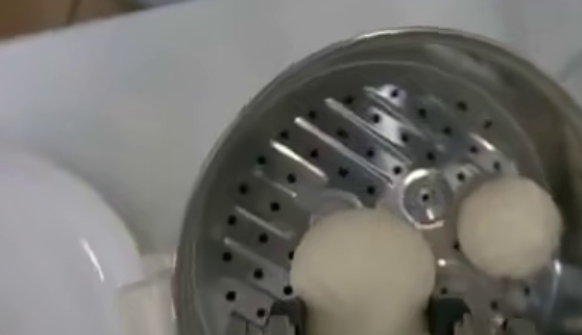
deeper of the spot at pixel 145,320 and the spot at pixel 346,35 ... spot at pixel 346,35
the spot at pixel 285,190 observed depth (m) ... 0.351
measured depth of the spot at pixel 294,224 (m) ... 0.352
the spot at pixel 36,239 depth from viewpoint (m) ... 0.466
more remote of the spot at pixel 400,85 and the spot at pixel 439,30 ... spot at pixel 400,85
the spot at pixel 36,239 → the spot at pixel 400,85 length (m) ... 0.346
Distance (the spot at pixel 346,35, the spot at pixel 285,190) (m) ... 0.229
